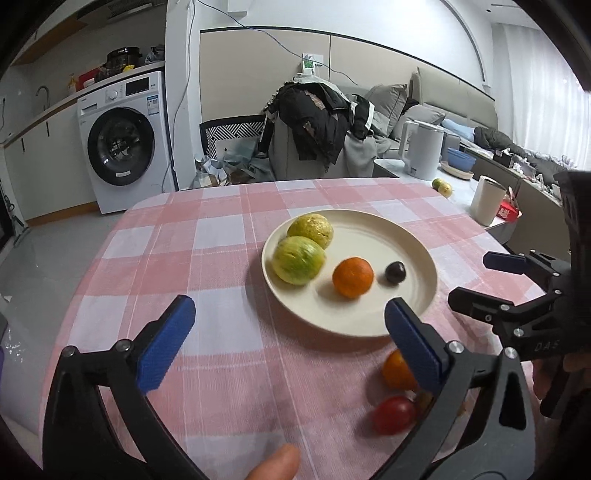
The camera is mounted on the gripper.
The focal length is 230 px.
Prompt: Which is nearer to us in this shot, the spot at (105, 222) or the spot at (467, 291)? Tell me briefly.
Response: I'd say the spot at (467, 291).

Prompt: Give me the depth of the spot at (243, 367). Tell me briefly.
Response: Looks like 6.3 inches.

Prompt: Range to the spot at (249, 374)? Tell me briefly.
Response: It's about 6.1 inches away.

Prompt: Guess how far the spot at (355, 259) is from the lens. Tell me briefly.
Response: Roughly 8.4 inches from the viewpoint.

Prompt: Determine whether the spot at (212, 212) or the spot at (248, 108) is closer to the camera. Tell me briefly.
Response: The spot at (212, 212) is closest.

